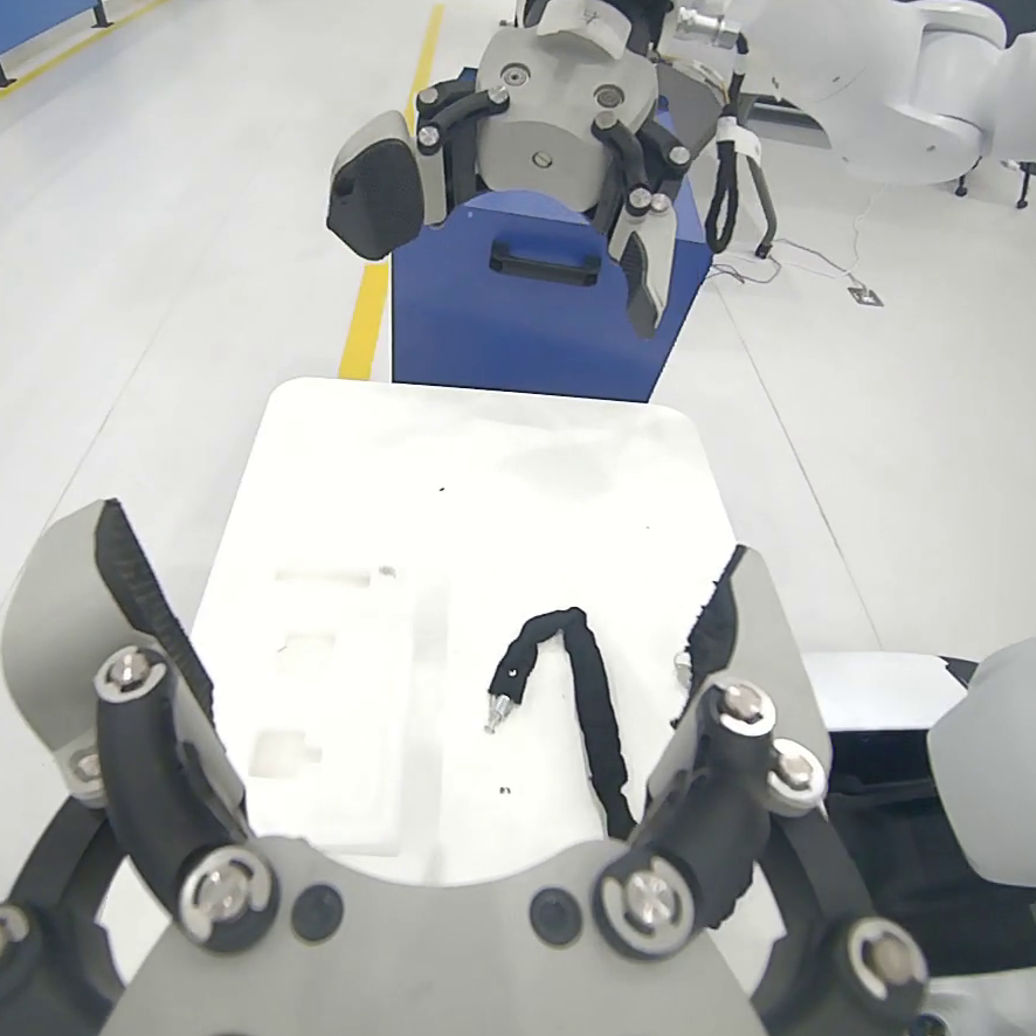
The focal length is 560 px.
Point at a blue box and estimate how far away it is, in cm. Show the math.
Position in the image: (464, 324)
Endpoints: (392, 298), (696, 291)
Size in the image = sqrt((696 - 392)^2 + (298 - 291)^2) = 304 px
Actual size: about 40.8 cm
Distance = focal length * actual size / size in the image = 560 * 40.8 / 304 = 75.2 cm
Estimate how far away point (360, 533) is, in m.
0.597
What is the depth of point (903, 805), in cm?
75.5
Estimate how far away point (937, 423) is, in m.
1.791
